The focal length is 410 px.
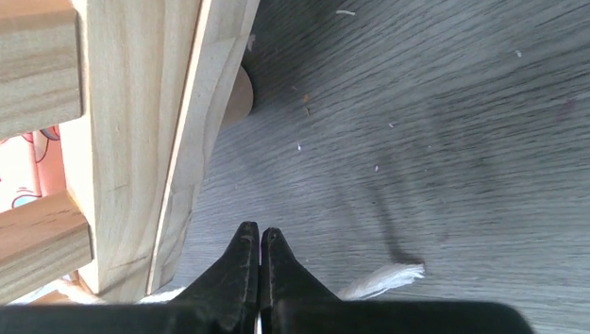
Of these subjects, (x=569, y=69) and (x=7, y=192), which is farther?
(x=7, y=192)

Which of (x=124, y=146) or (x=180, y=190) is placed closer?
(x=124, y=146)

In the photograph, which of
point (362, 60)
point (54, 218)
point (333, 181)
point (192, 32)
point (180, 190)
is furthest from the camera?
point (333, 181)

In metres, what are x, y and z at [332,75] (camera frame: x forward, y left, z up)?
(0.192, -0.017, 0.042)

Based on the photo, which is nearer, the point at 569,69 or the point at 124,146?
the point at 124,146

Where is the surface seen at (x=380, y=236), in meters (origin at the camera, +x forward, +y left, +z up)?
(0.207, -0.043, -0.035)

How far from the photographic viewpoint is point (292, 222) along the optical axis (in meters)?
0.255

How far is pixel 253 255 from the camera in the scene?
112 mm

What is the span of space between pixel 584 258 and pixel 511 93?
6.2cm

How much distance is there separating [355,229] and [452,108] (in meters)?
0.087

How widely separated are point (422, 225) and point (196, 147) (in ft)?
0.367

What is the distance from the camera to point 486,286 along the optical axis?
0.175m

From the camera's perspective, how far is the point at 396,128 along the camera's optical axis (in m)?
0.179

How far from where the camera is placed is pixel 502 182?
0.155 m

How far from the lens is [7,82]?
67mm

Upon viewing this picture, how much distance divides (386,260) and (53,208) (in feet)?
0.511

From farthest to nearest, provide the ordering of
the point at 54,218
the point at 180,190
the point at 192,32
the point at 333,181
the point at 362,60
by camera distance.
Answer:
the point at 333,181
the point at 362,60
the point at 180,190
the point at 54,218
the point at 192,32

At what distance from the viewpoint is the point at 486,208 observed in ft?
0.533

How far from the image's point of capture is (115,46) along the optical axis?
7.7 cm

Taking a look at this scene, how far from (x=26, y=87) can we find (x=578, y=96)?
0.146 metres

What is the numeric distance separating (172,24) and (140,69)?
1.2 centimetres

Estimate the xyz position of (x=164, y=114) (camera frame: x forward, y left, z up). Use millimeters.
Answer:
(103, 33, 13)

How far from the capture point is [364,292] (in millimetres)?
223
